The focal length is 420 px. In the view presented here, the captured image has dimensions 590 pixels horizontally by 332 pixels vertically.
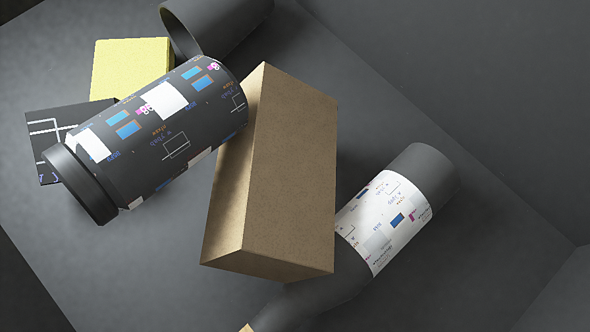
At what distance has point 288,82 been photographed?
13.15 inches

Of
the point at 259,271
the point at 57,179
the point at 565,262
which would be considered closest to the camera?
the point at 259,271

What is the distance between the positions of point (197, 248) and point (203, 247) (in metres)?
0.09

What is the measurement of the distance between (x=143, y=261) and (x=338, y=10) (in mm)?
315

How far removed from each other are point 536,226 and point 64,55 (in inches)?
20.39

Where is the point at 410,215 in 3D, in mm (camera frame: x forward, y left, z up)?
(345, -95, -41)

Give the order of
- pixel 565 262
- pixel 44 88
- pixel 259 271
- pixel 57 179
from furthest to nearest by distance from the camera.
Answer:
pixel 44 88, pixel 565 262, pixel 57 179, pixel 259 271

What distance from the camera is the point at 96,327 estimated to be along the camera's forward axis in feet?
1.18

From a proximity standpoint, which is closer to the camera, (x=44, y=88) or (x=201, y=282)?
(x=201, y=282)

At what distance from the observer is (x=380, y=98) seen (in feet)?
1.47

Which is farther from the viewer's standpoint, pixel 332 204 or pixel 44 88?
pixel 44 88

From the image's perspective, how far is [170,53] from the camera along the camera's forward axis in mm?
429

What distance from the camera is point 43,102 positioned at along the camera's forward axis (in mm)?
433

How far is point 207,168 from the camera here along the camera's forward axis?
413 mm

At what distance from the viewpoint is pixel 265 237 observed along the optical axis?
0.27 metres

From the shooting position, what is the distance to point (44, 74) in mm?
445

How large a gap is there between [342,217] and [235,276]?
11.3cm

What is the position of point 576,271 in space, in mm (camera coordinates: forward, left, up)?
(359, -242, -90)

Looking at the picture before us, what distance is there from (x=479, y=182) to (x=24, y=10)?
20.80 inches

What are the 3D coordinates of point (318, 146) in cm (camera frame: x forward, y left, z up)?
(33.0, -1.8, 1.5)

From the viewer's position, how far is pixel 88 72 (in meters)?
0.45

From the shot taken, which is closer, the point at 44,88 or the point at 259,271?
the point at 259,271

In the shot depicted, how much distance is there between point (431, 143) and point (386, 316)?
0.586 ft
